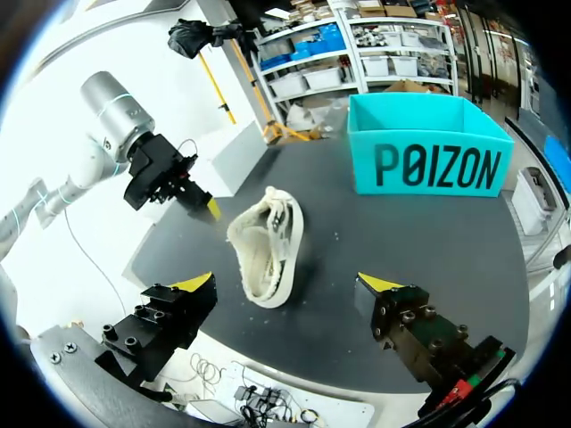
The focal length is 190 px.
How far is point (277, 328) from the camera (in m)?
0.269
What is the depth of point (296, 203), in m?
0.399
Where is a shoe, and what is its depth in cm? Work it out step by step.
Pixel: (264, 235)
Edge pixels: (228, 239), (297, 253)
Apparent size = sqrt((297 - 228)^2 + (253 - 239)^2) = 70 px
Real size: about 12.5 cm
Depth = focal length * real size / apparent size = 190 * 12.5 / 70 = 33.9 cm
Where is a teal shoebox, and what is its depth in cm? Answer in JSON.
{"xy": [417, 143], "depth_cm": 26.4}
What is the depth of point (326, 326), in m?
0.248
